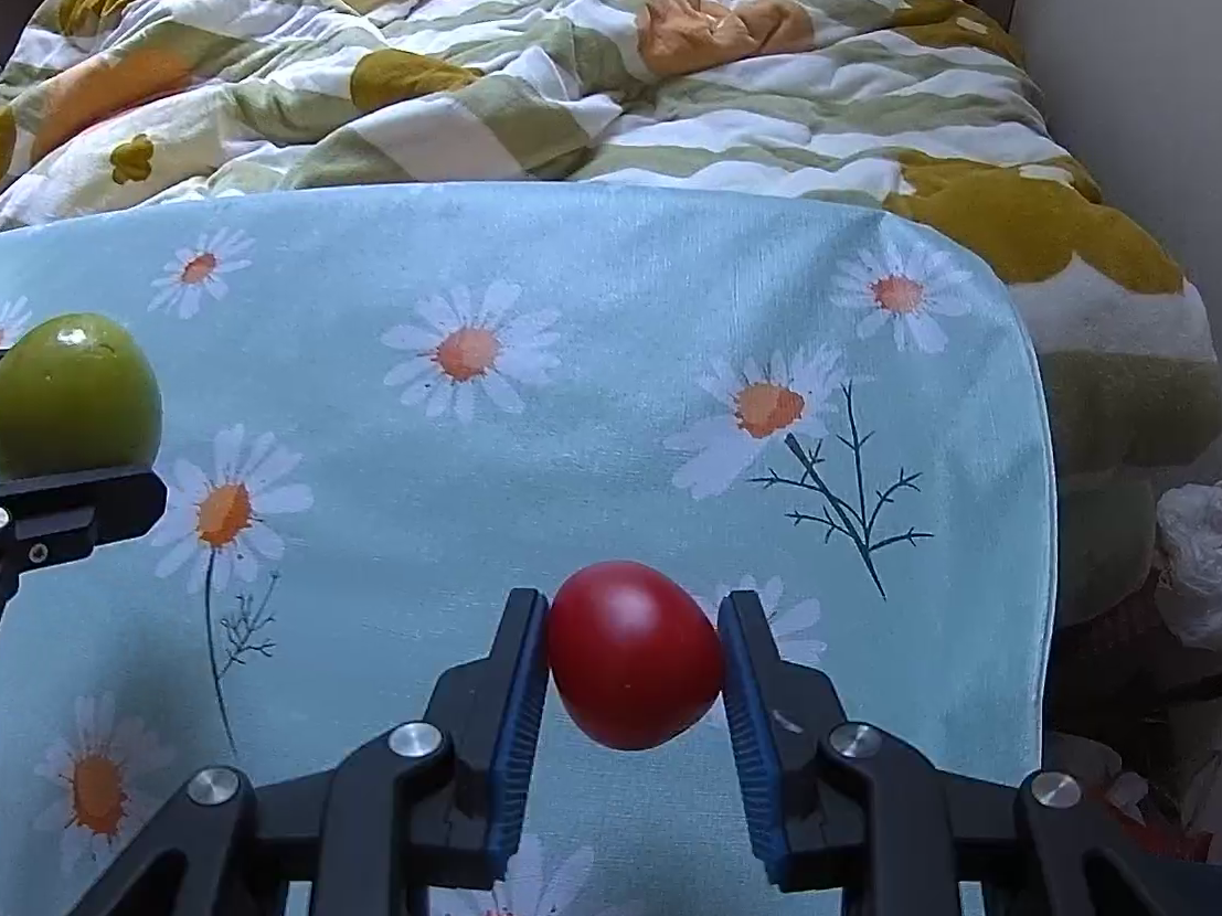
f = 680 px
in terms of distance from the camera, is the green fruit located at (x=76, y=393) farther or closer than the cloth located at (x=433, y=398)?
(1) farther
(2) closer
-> 2
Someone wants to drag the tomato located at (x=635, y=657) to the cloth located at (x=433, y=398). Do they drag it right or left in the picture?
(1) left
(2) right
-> 1
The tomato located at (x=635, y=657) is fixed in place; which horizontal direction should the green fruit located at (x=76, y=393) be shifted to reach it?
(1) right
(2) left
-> 1
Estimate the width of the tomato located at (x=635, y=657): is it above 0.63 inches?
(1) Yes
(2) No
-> 1
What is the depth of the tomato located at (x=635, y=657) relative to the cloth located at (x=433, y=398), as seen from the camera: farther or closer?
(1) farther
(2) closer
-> 2
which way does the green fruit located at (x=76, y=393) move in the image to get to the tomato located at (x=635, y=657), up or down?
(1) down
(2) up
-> 1
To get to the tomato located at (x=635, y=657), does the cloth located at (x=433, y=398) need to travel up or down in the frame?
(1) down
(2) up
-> 1
